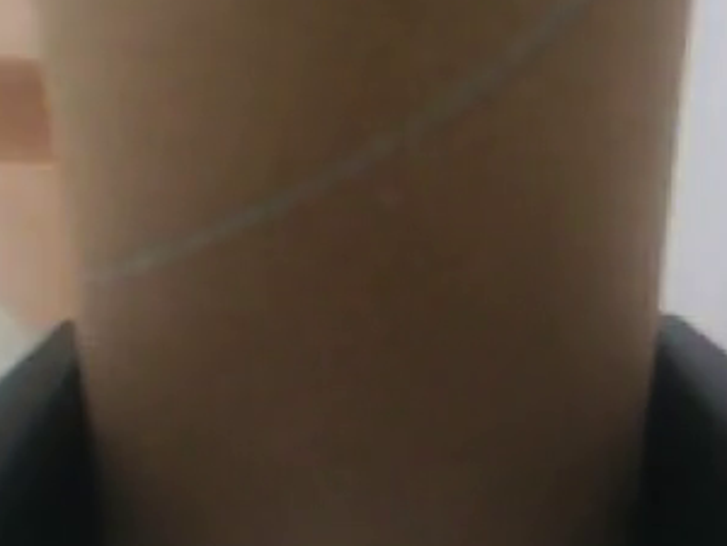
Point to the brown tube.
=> <371, 49>
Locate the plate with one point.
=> Not in this picture
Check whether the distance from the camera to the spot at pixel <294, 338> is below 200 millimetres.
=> Yes
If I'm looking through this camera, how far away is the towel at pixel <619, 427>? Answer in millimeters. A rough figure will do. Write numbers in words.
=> Not in frame
